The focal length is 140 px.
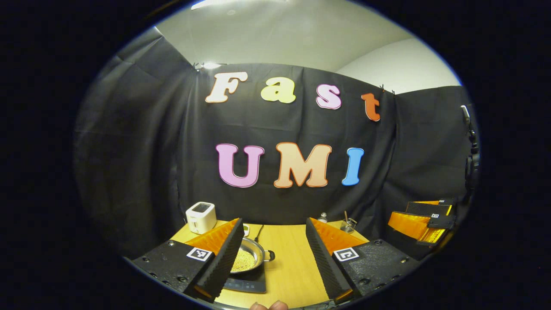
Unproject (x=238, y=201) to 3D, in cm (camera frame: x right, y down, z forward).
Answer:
(-22.8, 30.9, 81.6)

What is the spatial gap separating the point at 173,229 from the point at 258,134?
988 millimetres

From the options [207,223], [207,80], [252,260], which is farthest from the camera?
[207,80]

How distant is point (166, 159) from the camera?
0.698 meters

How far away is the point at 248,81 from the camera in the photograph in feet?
2.587

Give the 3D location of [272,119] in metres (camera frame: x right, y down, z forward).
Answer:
(-0.012, -0.269, 0.808)

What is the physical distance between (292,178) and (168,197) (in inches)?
33.64

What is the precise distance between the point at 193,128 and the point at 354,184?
1182 millimetres

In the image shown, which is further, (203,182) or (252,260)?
(203,182)

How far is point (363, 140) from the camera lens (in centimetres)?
84.5

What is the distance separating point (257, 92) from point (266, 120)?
0.236 m

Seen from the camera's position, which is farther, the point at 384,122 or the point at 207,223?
the point at 384,122

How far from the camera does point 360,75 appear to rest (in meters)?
0.890

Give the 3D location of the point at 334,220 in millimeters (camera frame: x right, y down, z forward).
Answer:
(438, 520, 849)

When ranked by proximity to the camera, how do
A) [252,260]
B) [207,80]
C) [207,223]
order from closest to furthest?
[252,260]
[207,223]
[207,80]

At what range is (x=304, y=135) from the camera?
81.7 centimetres

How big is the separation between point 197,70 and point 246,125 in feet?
2.497

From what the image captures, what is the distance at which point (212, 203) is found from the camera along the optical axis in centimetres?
80.7

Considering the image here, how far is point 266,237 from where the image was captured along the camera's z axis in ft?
2.198

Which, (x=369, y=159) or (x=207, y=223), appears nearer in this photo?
(x=207, y=223)

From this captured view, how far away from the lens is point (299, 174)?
32.21 inches

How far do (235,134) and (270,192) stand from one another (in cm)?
45.5

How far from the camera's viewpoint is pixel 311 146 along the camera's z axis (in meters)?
0.820
